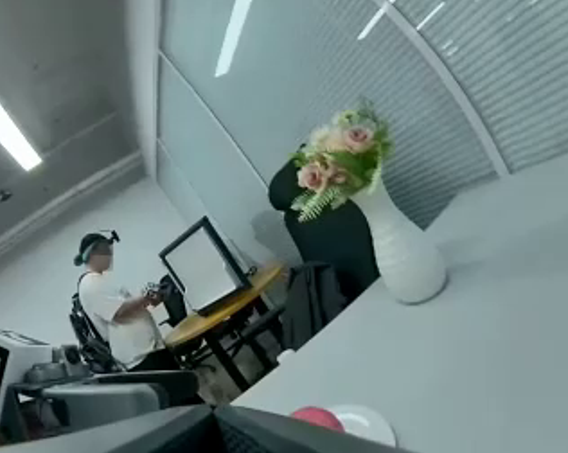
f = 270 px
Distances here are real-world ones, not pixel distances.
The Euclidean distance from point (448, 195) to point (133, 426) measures 1.06m.
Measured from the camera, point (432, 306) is 0.41m away.
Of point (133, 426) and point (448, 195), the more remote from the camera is point (448, 195).
